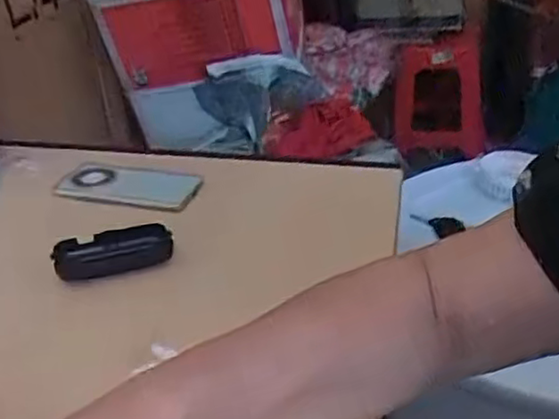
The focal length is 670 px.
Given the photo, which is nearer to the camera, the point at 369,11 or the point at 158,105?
the point at 158,105

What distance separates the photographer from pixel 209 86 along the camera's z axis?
139.7 cm

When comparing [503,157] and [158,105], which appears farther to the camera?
[158,105]

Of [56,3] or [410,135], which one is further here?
[410,135]

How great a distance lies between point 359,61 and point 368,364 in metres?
1.620

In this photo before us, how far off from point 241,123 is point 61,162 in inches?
24.68

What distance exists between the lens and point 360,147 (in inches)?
56.57

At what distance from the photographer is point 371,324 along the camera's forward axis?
0.341 m

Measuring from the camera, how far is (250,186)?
0.823 metres

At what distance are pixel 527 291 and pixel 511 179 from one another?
2.199 feet

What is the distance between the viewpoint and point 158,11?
1338 mm

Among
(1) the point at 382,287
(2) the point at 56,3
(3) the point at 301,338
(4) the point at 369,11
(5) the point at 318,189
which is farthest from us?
(4) the point at 369,11

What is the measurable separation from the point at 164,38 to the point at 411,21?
1432 millimetres

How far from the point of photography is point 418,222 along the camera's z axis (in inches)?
37.58

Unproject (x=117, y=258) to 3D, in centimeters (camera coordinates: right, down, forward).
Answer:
(-16.2, 4.8, 67.3)

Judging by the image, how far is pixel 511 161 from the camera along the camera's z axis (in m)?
1.009

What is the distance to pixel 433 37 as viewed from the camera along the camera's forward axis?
254.1 centimetres

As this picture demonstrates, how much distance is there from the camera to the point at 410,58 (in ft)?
7.624

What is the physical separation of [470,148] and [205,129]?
5.553 ft

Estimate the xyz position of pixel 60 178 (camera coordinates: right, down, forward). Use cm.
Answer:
(-26.8, -3.8, 82.9)

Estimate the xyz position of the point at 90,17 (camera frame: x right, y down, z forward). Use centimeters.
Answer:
(-39.3, -40.0, 140.6)

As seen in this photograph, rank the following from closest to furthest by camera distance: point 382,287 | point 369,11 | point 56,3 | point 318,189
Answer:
point 382,287 < point 318,189 < point 56,3 < point 369,11

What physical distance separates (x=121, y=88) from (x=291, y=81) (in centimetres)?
41.6
